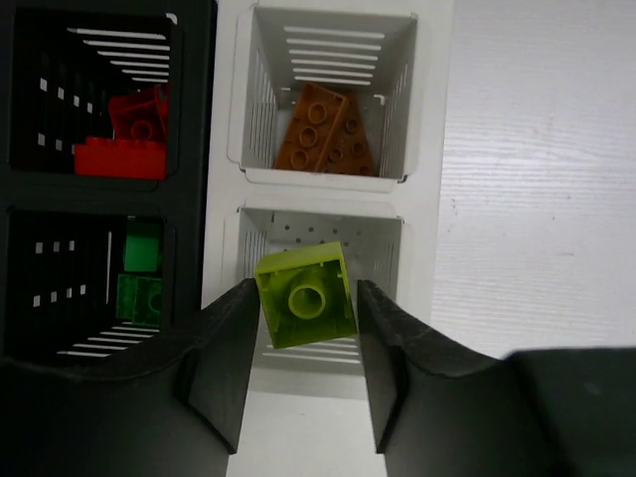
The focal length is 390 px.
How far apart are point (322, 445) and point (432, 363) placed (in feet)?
0.93

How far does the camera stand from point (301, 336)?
0.15 meters

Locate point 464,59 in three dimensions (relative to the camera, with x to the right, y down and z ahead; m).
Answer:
(0.111, -0.143, 0.299)

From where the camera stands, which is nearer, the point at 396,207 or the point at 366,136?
the point at 396,207

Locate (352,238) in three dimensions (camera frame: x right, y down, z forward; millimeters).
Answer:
(23, -4, 282)

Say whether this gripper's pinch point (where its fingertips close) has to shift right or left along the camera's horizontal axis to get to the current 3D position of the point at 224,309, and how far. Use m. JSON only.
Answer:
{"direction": "left", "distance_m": 0.022}

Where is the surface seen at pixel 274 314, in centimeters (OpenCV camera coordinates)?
(-1.8, 2.8, 15.3)

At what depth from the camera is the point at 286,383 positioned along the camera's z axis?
18.0cm

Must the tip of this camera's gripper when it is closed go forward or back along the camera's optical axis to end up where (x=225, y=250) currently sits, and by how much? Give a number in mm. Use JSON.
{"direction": "forward", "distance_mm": 29}

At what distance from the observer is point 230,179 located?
177 millimetres

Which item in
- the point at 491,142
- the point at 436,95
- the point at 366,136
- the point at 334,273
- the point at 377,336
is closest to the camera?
the point at 377,336

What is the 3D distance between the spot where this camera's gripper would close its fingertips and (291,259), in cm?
1.1

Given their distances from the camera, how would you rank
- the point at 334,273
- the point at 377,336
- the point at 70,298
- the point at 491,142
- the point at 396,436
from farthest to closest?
the point at 491,142 → the point at 70,298 → the point at 334,273 → the point at 377,336 → the point at 396,436

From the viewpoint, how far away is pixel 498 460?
0.132 ft

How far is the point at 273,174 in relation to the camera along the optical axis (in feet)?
0.58

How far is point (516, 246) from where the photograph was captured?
304 mm

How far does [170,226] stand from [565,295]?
0.29 metres

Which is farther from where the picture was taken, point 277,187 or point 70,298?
point 70,298

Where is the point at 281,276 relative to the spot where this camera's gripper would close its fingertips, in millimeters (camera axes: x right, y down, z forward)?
(-9, -3, 3)

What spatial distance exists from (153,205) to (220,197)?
0.03m

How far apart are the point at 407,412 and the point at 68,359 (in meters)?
0.20

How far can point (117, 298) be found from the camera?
0.28 m

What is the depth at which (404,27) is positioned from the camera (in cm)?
18.2

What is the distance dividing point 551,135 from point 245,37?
24.7 centimetres

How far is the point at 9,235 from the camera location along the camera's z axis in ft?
0.59

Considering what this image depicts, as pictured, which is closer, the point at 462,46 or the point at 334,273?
the point at 334,273

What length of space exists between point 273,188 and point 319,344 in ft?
0.32
